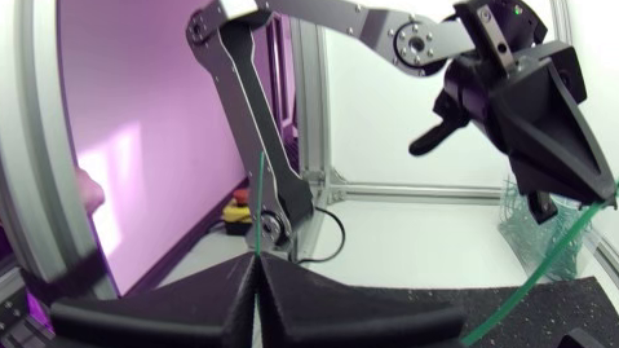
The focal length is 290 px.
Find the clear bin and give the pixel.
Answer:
(533, 221)

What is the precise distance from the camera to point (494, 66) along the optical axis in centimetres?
13.6

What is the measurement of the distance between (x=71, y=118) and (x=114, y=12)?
2.080 ft

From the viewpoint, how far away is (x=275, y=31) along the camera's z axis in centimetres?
256.6

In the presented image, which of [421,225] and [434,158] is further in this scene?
[434,158]

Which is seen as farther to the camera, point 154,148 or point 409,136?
point 154,148

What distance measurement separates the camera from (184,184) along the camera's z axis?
1.907 metres

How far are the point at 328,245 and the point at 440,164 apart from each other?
0.389 m

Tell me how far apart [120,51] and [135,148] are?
55.4cm

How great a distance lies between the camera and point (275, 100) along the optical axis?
272.9 centimetres

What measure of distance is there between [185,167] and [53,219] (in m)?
1.989

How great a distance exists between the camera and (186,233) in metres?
1.975

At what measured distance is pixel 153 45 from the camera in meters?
1.471

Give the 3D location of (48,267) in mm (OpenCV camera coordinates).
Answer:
(-96, 35, 73)

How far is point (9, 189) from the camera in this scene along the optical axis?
61mm

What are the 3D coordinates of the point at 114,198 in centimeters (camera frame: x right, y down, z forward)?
(-99.2, 12.5, 126.5)

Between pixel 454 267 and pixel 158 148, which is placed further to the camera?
pixel 158 148

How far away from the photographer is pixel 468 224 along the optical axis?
23.82 inches
